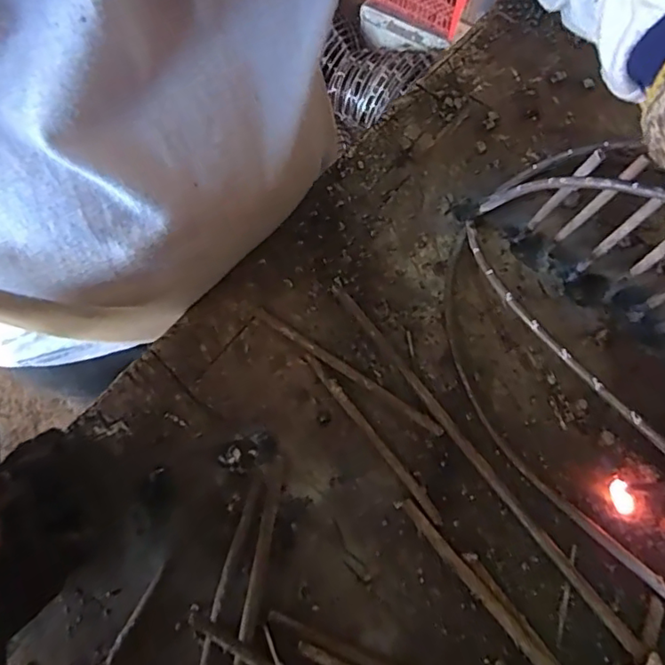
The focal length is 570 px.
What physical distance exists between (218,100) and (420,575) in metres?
0.236

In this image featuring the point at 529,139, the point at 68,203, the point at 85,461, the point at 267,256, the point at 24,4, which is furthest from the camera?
the point at 529,139

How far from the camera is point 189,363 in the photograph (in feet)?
1.029

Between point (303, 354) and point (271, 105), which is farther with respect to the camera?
point (303, 354)

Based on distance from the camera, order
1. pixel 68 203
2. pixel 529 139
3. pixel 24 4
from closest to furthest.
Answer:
pixel 24 4
pixel 68 203
pixel 529 139

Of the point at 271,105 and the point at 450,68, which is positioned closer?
the point at 271,105

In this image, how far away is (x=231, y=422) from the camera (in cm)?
30.6

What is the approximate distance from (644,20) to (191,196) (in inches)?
7.66

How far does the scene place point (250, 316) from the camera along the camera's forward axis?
0.323 m

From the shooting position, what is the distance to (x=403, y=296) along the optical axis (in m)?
0.333

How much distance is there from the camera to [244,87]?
0.805 feet

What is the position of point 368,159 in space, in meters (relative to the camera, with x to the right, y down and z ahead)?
(0.023, -0.113, 0.356)

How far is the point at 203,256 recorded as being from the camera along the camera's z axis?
28.9 centimetres

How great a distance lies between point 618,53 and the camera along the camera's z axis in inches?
7.93

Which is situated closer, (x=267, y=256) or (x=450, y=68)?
(x=267, y=256)

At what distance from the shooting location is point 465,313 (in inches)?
13.06

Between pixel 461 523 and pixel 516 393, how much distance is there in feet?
0.239

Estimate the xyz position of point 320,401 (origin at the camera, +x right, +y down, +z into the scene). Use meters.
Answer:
(-0.006, 0.034, 0.311)

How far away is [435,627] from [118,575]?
0.145m

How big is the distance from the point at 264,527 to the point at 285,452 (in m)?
0.036

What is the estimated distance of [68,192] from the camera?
0.234 meters

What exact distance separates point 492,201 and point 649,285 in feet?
0.361

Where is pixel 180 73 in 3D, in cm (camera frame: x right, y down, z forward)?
(-6.4, -10.9, 22.6)
